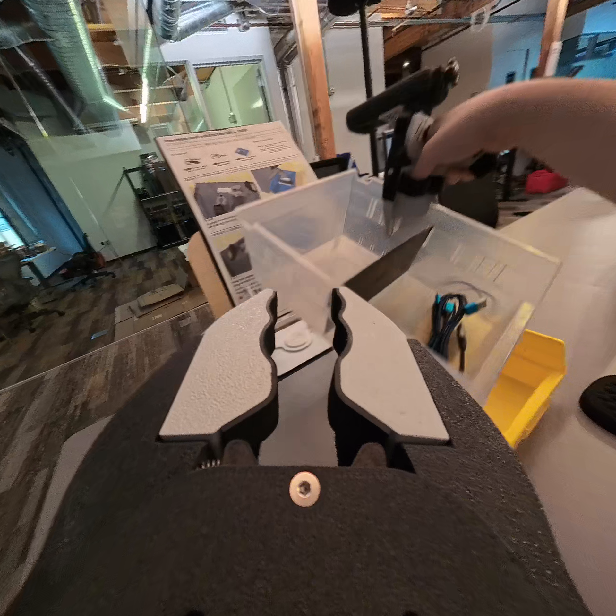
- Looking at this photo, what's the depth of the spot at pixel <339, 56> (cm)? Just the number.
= 450.2
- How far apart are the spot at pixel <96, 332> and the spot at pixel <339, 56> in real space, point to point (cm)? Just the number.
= 571.7
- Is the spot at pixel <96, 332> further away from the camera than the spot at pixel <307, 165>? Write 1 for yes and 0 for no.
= 1
